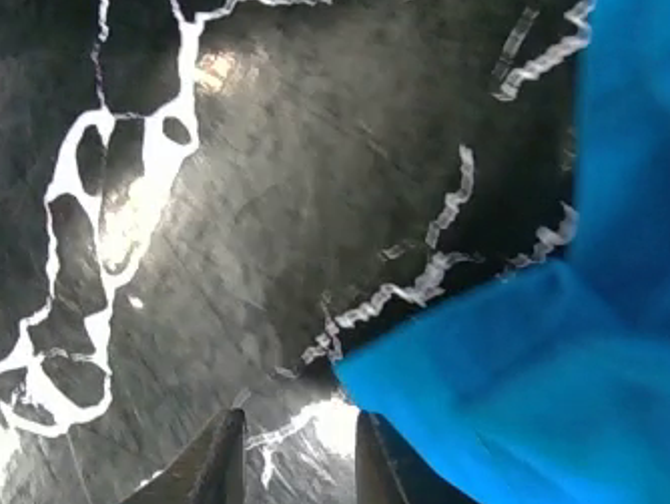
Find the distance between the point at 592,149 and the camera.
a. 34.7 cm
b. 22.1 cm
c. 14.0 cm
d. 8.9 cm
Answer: c.
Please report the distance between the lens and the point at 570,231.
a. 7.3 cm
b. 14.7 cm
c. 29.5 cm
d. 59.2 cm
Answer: b.
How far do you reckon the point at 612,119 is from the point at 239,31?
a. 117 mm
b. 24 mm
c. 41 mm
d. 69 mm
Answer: d.
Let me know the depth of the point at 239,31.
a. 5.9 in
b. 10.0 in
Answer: a.
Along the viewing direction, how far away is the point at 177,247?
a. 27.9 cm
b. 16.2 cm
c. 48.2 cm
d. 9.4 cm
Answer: b.
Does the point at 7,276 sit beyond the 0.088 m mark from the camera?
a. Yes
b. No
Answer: a.
